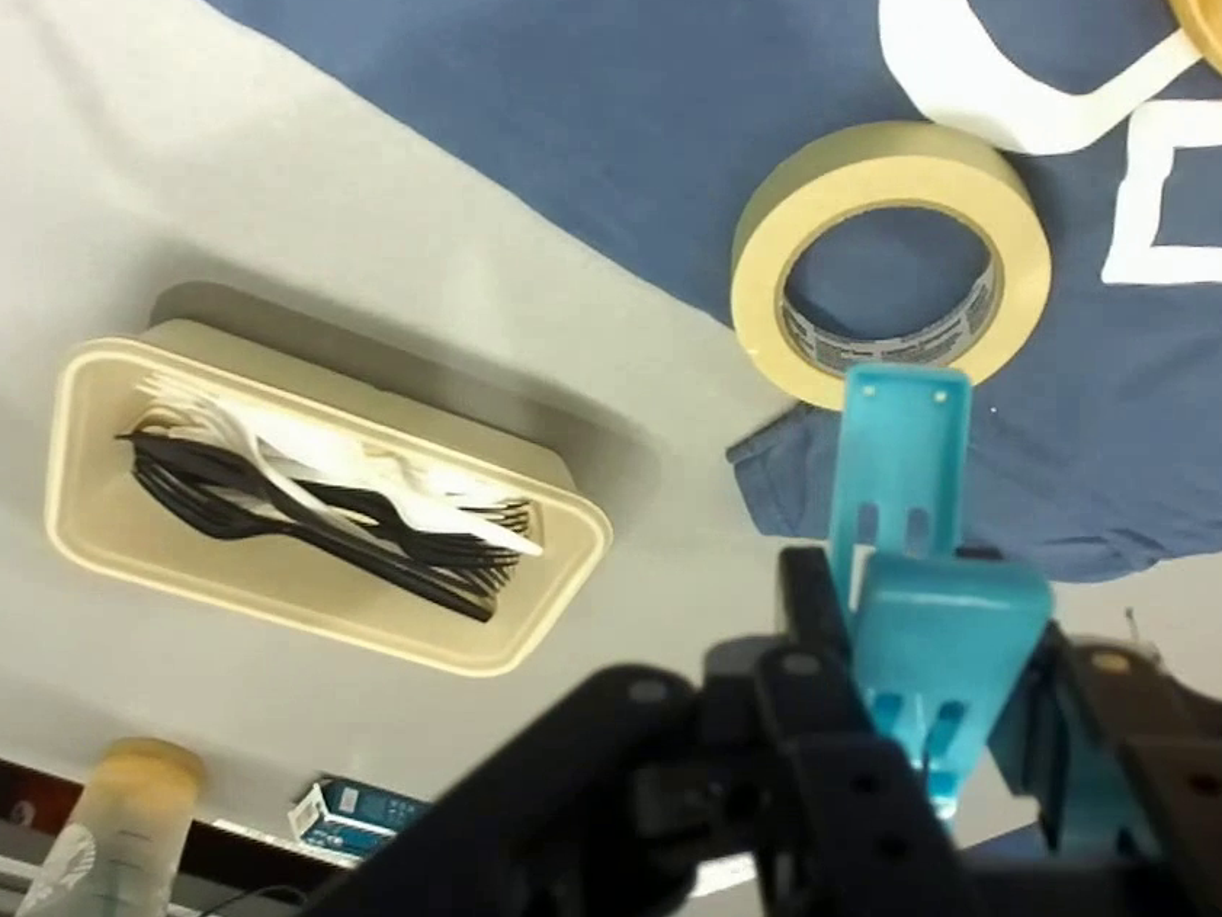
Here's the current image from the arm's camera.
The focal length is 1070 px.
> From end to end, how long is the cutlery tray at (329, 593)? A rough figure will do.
about 227 mm
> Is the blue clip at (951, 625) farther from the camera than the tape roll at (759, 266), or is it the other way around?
the tape roll
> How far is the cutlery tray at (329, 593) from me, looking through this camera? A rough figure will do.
about 525 mm
